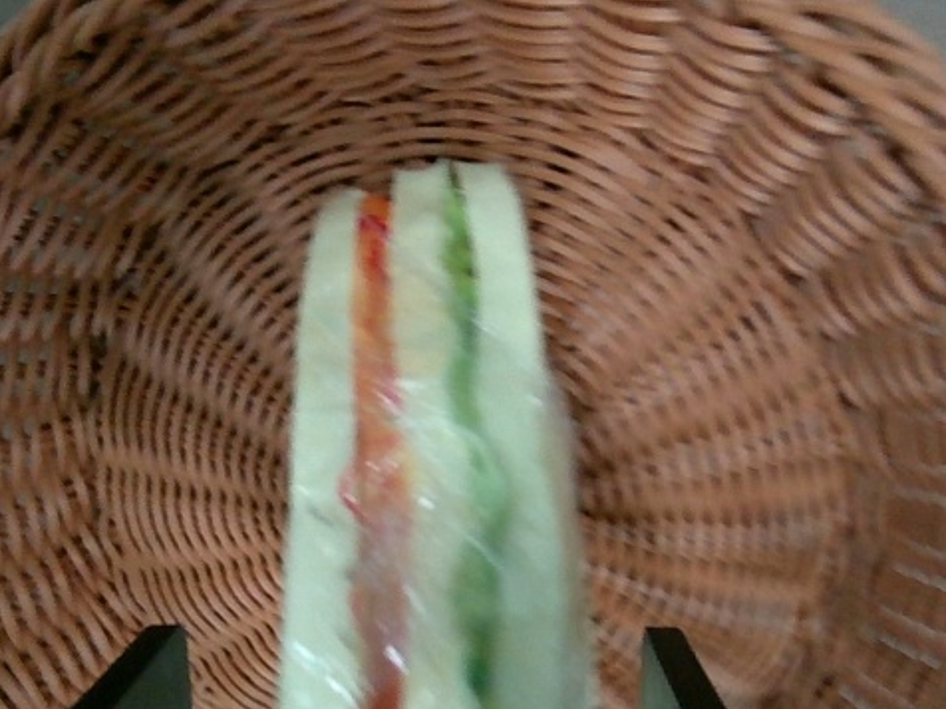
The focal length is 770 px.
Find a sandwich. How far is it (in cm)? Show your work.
Pixel: (432, 523)
Edges: (289, 509), (575, 509)
Span in pixels = 575 - 289 = 286 px
Physical span ≈ 5.4 cm
Distance = focal length * physical span / span in pixels = 770 * 5.4 / 286 = 14.5 cm
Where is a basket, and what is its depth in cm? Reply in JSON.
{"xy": [791, 362], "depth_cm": 19.3}
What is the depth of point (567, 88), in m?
0.181
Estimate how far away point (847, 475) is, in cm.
19.6
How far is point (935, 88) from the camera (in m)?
0.142
